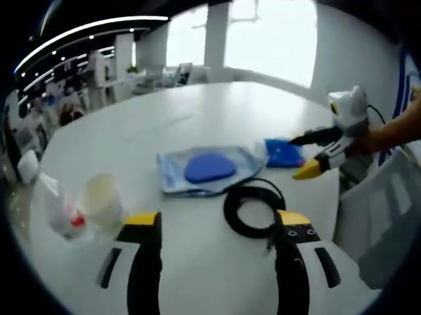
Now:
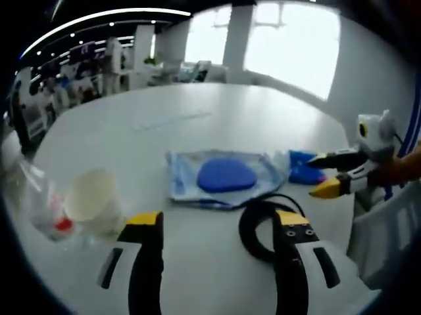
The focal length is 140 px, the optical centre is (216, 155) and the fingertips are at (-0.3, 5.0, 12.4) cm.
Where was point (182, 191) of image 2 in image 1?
[172, 184]
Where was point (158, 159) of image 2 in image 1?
[149, 160]
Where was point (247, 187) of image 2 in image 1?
[227, 175]
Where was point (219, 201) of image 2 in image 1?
[204, 189]
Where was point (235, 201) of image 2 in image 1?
[218, 188]
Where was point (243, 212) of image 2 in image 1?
[225, 197]
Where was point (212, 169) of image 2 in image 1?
[196, 164]
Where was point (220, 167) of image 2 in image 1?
[204, 161]
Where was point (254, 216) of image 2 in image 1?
[236, 200]
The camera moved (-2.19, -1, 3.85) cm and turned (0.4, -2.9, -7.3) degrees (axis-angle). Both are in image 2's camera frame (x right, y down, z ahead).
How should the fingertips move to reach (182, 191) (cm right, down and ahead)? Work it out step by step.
Match in image 1: (172, 184)
Lens distortion: small
Corrected for the turn = (172, 184) rotated by (-0.4, 2.9, 7.3) degrees = (176, 179)
Shift in y = 179 − 191 = -12 px
Pixels from centre = 179 − 155 = 24 px
Depth = (focal length × move down − pixels from centre × move ahead) / shift = (140 × (-1) − 24 × 3.85) / (-12) = (-140 − 92.4) / (-12) = -232.4 / (-12) = 19.4 cm
Right of the camera ≈ -4.9 cm
Down from the camera ≈ 5.3 cm
Offset = (right, down, depth) − fingertips = (-4.9, 5.3, 19.4) − (-0.3, 5.0, 12.4) = (-4.6, 0.3, 7.0) cm
Between the fingers? no
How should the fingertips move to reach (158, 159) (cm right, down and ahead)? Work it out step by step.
Match in image 1: (149, 160)
Lens distortion: small
Corrected for the turn = (149, 160) rotated by (-0.4, 2.9, 7.3) degrees = (157, 153)
Shift in y = 153 − 159 = -6 px, too small to triangulate
Depth ≈ 27.2 cm
Right of the camera ≈ -11.8 cm
Down from the camera ≈ 0.8 cm
Offset = (right, down, depth) − fingertips = (-11.8, 0.8, 27.2) − (-0.3, 5.0, 12.4) = (-11.5, -4.2, 14.8) cm
Between the fingers? no
